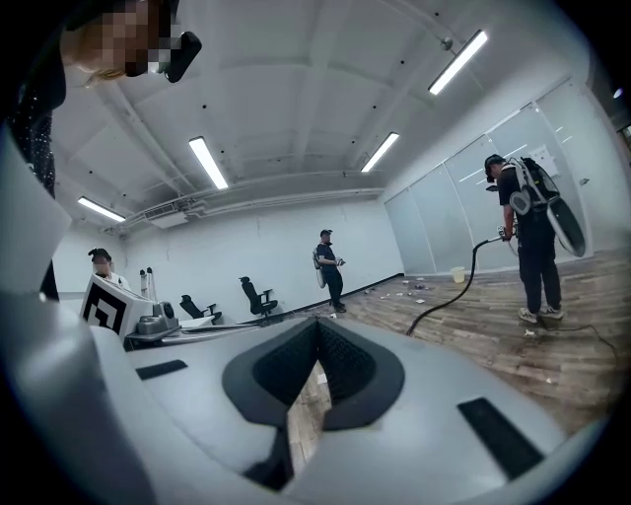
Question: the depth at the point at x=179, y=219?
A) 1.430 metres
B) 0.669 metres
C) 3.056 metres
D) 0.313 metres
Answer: C

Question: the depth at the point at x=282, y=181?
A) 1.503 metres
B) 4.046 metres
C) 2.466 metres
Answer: B

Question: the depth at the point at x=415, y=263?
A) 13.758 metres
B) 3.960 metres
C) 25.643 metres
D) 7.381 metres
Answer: B

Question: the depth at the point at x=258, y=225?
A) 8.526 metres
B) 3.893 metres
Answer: B

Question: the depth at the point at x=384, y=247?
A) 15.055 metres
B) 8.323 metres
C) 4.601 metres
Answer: C

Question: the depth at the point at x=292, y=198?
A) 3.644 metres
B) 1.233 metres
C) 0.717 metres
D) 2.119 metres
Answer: A

